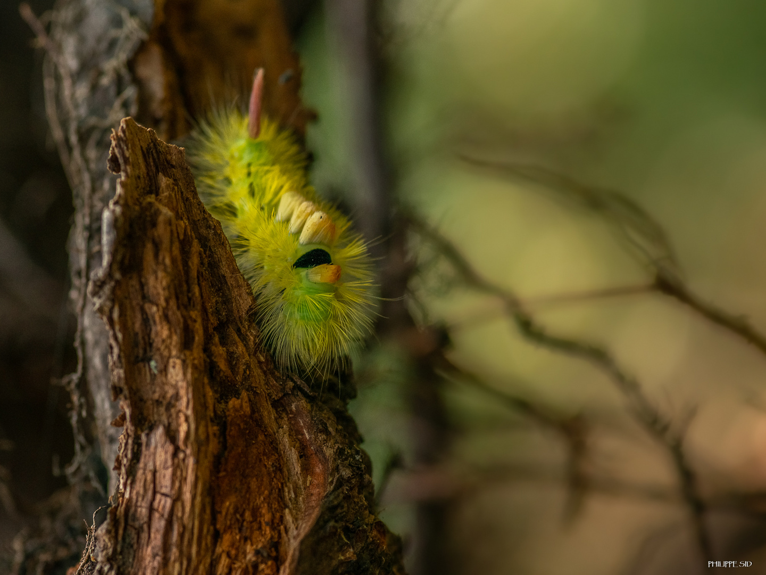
- Need depth of the thorny twig seen at [594, 358] from the camera. I need it in centimeters. Format: JSON
- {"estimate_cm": 9.4}
- Camera distance of the caterpillar body segment seen at [285, 242]? I need it in centimeters. Format: JSON
- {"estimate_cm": 7.1}
- Quick one: depth of the surface at [144, 416]? I need it in centimeters. Format: JSON
- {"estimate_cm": 5.7}
- How far from the camera would you say the surface at [675, 95] is? I need it in centimeters. Format: JSON
- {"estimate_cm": 9.0}
- The surface at [375, 359] closer than 3.7cm to the lens? Format: JSON
- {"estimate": false}
